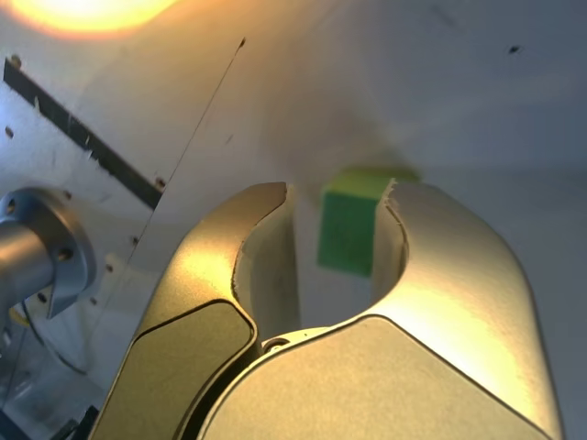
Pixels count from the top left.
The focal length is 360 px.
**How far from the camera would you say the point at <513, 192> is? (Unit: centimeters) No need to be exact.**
16

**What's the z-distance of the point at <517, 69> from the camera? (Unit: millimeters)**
145

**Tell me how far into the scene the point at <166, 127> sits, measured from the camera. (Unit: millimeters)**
224

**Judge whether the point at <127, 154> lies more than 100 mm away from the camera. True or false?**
True

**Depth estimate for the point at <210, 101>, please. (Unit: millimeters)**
204

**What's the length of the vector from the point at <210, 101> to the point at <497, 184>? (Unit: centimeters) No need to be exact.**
16

